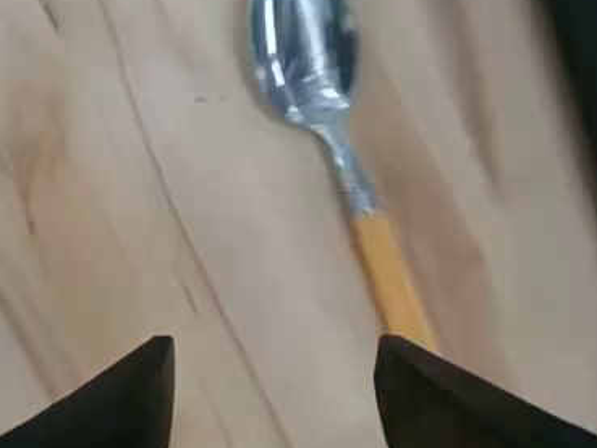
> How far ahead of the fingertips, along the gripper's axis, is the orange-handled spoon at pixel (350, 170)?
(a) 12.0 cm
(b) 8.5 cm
a
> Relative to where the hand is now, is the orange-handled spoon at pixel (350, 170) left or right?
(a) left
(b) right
b
